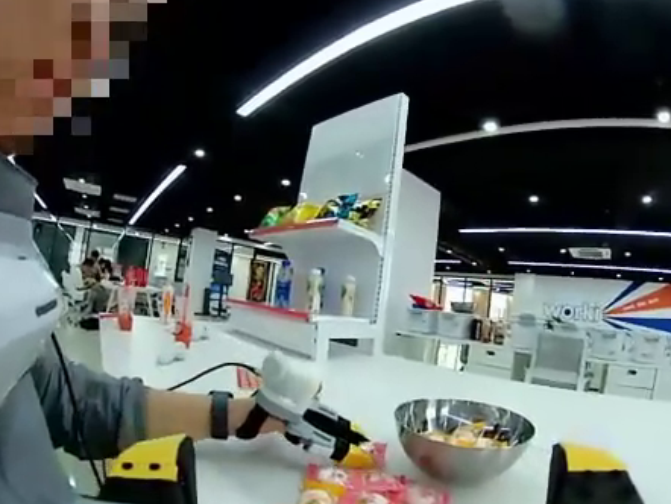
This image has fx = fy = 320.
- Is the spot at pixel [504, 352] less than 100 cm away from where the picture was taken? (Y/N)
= N
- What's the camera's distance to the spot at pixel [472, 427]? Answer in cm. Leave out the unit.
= 39.4
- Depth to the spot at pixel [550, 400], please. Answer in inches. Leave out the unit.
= 28.2
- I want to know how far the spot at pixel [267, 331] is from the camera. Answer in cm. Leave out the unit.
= 136.1
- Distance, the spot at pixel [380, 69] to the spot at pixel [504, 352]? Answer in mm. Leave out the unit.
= 2613
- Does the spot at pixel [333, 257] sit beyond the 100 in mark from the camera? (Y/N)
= N
